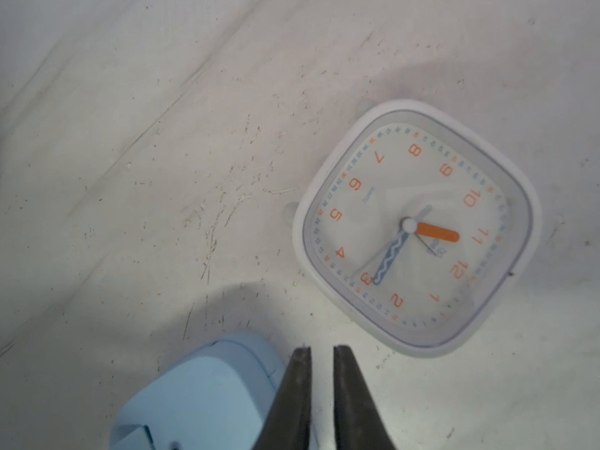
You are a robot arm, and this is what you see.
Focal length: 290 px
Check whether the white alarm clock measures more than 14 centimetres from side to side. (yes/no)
No
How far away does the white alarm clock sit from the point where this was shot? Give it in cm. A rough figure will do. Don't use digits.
Thirteen centimetres
